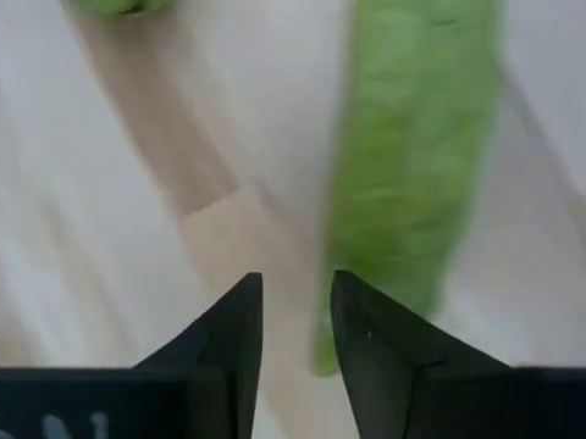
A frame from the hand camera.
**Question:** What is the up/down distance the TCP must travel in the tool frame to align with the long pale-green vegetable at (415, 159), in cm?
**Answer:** 4 cm up

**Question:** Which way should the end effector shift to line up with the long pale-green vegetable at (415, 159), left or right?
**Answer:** Right

